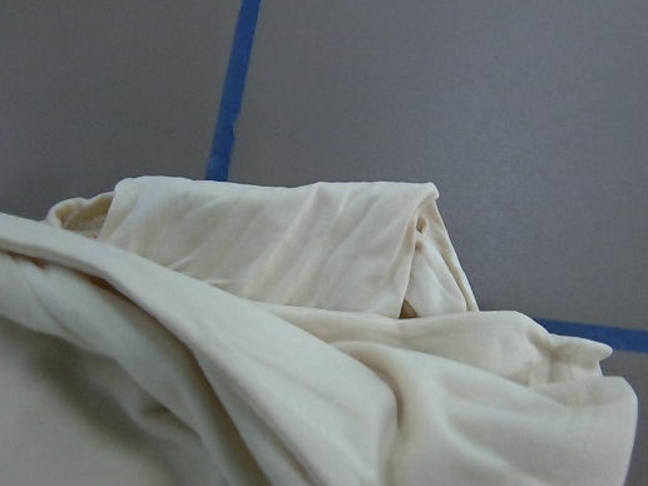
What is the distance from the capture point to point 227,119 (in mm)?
281

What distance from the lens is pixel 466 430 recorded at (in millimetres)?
200

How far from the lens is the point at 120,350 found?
0.689 feet

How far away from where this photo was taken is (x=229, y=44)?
11.88 inches

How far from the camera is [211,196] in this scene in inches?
9.53

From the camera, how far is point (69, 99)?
281 mm

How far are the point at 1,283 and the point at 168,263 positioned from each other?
59 millimetres

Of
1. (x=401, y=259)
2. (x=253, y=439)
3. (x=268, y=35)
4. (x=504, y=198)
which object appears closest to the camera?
(x=253, y=439)

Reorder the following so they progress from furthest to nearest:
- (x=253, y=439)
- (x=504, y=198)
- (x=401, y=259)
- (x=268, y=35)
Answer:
(x=268, y=35), (x=504, y=198), (x=401, y=259), (x=253, y=439)

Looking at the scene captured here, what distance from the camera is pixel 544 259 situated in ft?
0.837

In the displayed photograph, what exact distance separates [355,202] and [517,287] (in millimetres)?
80

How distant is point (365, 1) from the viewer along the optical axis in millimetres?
320

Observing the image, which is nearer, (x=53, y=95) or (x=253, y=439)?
(x=253, y=439)

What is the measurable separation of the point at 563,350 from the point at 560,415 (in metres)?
0.036

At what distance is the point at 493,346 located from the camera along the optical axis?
0.227 meters

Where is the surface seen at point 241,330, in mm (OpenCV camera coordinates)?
(-29, 31, 206)

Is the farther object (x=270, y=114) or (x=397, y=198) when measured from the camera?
(x=270, y=114)

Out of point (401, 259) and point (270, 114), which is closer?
point (401, 259)

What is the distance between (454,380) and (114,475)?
0.429 feet

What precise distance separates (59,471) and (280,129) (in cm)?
17.1

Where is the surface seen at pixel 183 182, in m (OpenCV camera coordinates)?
(-0.059, -0.026, 0.248)

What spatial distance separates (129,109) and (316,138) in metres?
0.089

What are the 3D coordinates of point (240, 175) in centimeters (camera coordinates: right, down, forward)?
(-3.8, -3.1, 26.7)
